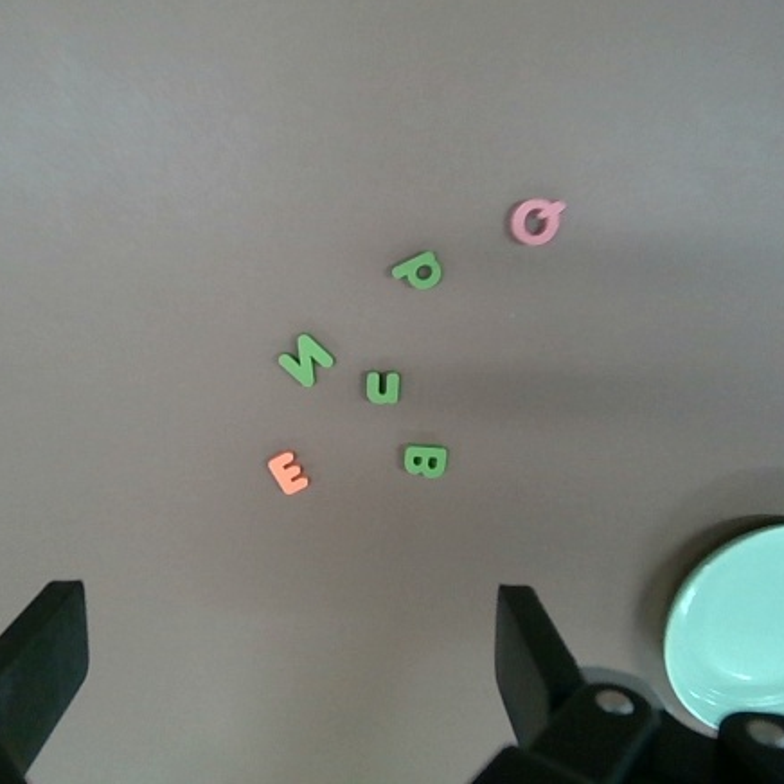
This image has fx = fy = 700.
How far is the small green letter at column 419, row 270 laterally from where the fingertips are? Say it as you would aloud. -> Right seven centimetres.
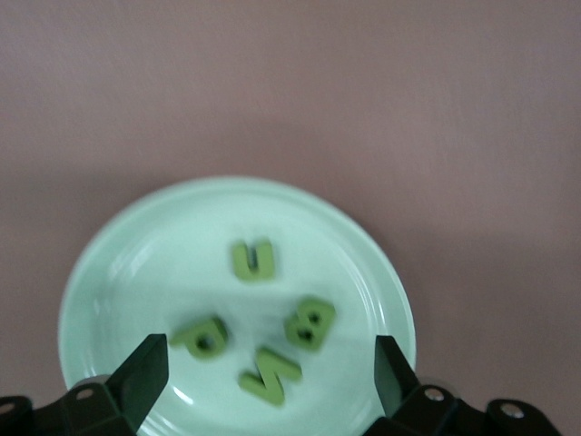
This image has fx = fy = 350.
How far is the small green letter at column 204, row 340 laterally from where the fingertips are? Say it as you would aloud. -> Left four centimetres.
